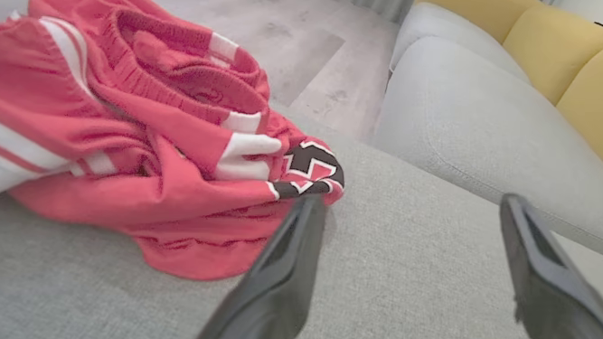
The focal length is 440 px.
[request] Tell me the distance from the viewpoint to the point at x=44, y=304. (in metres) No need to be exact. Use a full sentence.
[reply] From where the picture was taken, the point at x=44, y=304 is about 0.22 m away.
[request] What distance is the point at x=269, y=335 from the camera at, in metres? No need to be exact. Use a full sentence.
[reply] From the viewpoint of this photo, the point at x=269, y=335 is 0.08 m away.
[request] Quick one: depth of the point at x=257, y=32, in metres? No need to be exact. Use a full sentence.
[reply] The range from the camera to the point at x=257, y=32 is 1.90 m.
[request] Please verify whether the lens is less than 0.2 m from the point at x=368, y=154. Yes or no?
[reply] No
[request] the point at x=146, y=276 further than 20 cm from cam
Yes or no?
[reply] Yes
